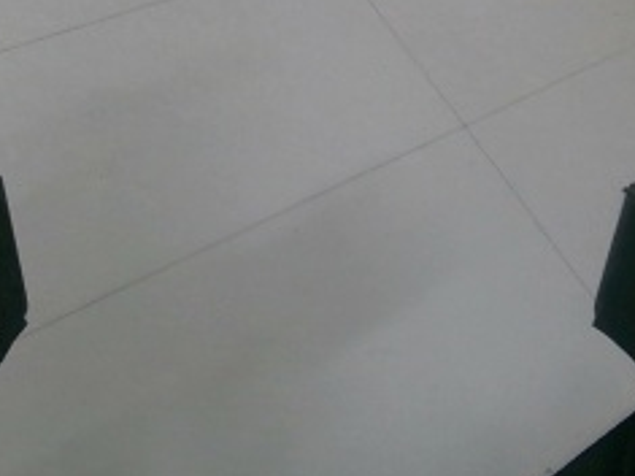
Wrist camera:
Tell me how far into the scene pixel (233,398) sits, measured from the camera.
16.2 cm
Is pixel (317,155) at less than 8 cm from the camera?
no
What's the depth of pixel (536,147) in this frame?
22.3 cm
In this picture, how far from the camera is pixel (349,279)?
18.5 cm
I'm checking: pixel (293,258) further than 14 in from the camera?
no
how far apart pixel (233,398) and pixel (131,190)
7.2 cm
